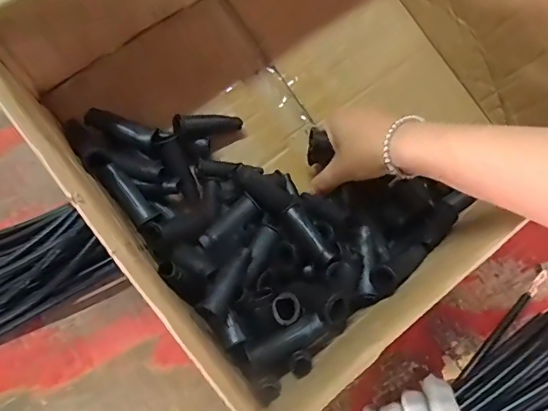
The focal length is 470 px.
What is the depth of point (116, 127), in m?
0.411
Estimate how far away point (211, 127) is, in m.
0.426
